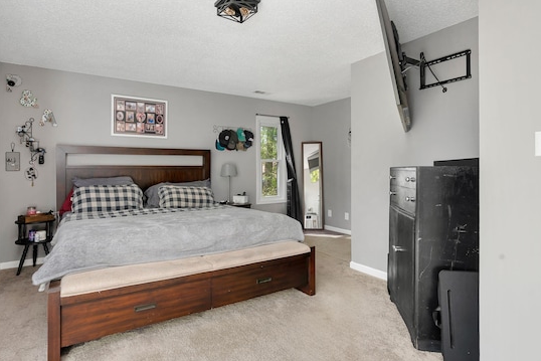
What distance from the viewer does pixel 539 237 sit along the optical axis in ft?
4.85

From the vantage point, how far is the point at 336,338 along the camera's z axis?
2241 mm

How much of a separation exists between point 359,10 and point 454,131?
137cm

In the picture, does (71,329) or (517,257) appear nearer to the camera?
(517,257)

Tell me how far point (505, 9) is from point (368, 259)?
275 cm

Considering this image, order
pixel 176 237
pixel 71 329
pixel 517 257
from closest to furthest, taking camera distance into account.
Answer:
pixel 517 257 < pixel 71 329 < pixel 176 237

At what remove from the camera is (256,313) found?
260 centimetres

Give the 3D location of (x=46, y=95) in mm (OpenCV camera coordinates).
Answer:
(-2849, -1087, 3757)

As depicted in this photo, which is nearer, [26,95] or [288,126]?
[26,95]

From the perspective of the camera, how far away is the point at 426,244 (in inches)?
83.1

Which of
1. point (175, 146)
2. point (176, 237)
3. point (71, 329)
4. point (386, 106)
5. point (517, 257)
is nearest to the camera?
point (517, 257)

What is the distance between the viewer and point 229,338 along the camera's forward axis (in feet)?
7.21

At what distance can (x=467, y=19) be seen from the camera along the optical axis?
2.76 metres

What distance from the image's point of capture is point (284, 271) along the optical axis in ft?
9.33

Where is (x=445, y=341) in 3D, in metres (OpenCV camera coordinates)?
(1.08, 0.99, 1.97)

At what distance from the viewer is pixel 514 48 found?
155 cm

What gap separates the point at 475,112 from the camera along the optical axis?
107 inches

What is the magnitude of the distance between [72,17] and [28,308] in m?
2.54

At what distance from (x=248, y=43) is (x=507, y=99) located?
7.72ft

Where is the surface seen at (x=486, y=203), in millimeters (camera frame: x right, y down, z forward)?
(1125, 120, 1679)

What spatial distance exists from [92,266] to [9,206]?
96.3 inches

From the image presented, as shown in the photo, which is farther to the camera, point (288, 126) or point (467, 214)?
point (288, 126)

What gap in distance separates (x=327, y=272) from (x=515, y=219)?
7.78 feet
